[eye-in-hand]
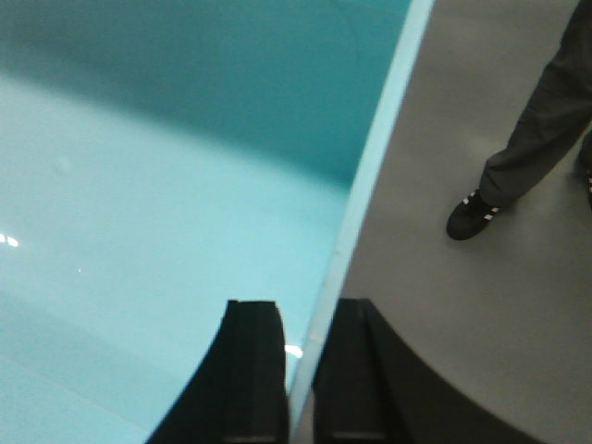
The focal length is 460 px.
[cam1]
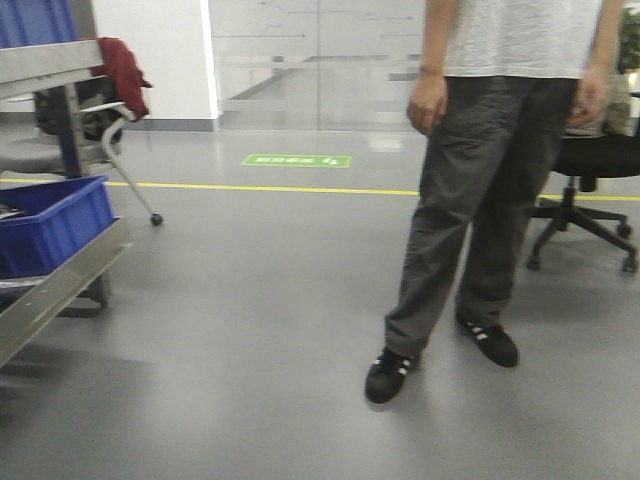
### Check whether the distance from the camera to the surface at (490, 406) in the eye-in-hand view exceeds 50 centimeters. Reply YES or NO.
YES.

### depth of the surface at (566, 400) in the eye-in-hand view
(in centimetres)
108.1

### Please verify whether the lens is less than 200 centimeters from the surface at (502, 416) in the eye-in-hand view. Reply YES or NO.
YES.

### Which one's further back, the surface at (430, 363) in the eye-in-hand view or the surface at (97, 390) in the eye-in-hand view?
surface at (430, 363) in the eye-in-hand view

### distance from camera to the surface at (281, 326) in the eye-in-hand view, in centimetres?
10.3

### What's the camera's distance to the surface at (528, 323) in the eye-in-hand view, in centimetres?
118.9

